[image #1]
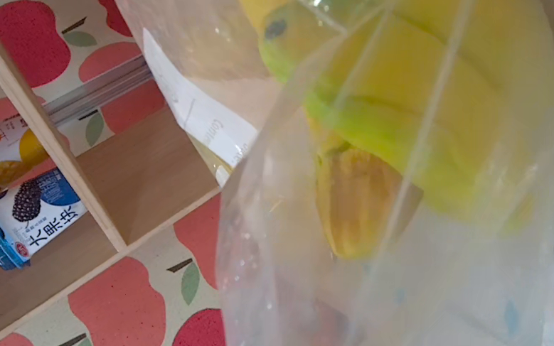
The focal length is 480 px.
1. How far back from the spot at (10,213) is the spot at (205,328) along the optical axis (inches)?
The additional distance from the camera to the spot at (205,328), beyond the spot at (10,213), is 10 inches.
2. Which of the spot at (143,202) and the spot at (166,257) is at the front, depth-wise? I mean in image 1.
Depth-wise, of the spot at (143,202) and the spot at (166,257), the nearer is the spot at (143,202).
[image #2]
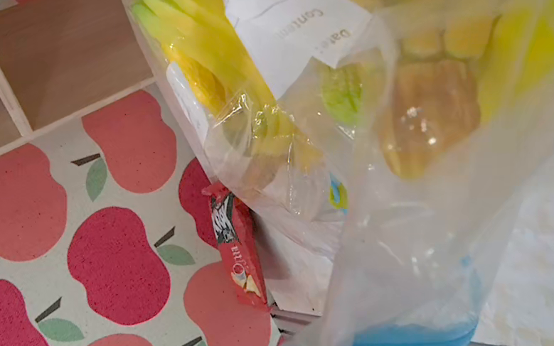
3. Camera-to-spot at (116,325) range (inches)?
The camera sees the spot at (116,325) at a depth of 31 inches.
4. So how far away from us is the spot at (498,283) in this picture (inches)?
The distance from the camera to the spot at (498,283) is 13 inches.
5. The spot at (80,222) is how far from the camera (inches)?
In camera coordinates, the spot at (80,222) has a depth of 32 inches.
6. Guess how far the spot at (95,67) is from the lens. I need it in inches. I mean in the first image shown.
Judging by eye, the spot at (95,67) is 36 inches from the camera.
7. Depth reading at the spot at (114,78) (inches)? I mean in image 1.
Relative to the camera, the spot at (114,78) sits at a depth of 37 inches.
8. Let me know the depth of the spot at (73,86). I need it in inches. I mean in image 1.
The z-distance from the camera to the spot at (73,86) is 36 inches.
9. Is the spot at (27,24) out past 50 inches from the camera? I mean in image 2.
No
